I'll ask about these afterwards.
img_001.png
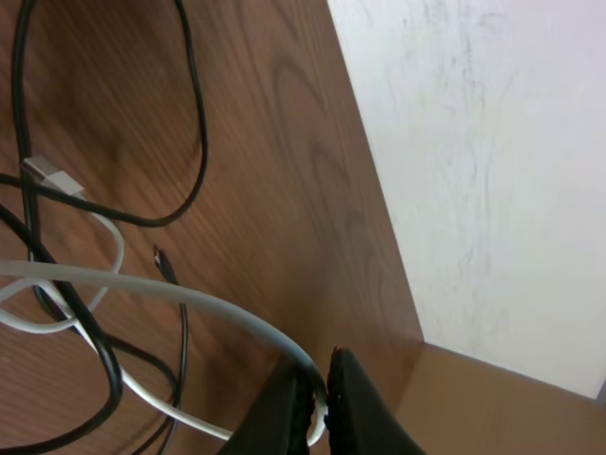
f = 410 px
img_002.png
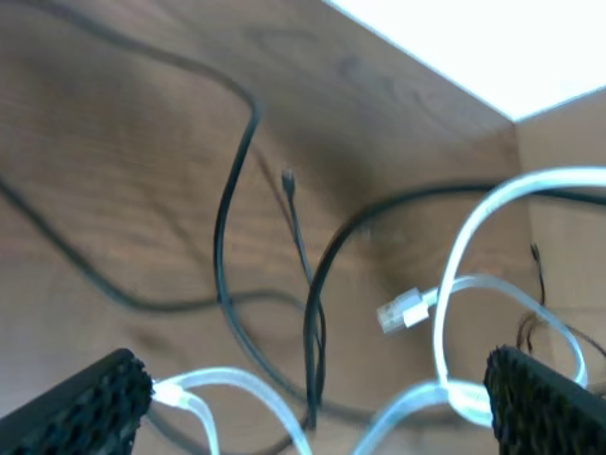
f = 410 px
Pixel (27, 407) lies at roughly 6.7 centimetres from the camera.
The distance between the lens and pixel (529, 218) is 84.7 centimetres.
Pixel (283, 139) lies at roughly 42.9 centimetres from the camera.
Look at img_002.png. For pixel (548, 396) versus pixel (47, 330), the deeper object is pixel (47, 330).
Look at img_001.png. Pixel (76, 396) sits 29.0 centimetres from the camera.
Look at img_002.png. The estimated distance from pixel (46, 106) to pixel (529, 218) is 86.5 centimetres.
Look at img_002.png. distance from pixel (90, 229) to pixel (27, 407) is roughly 24.8 centimetres
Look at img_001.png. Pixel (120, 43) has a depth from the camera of 26.5 centimetres.
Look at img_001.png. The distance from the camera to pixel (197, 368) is 38.1 centimetres.
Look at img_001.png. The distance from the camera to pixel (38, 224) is 24.9 centimetres.
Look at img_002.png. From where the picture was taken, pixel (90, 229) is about 29.1 centimetres away.
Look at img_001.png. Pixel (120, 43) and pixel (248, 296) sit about 25.0 centimetres from each other.
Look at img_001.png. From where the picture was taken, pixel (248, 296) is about 41.8 centimetres away.
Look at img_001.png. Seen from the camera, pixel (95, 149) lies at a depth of 26.6 centimetres.
